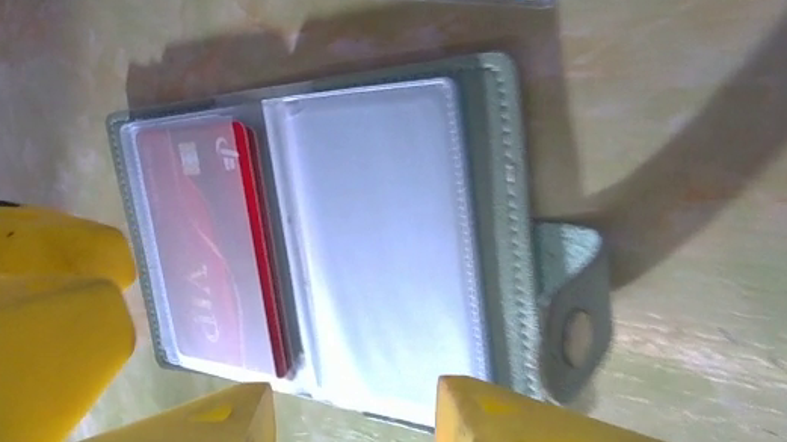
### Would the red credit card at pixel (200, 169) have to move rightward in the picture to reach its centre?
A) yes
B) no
A) yes

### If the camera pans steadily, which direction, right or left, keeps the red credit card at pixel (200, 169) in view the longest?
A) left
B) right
A) left

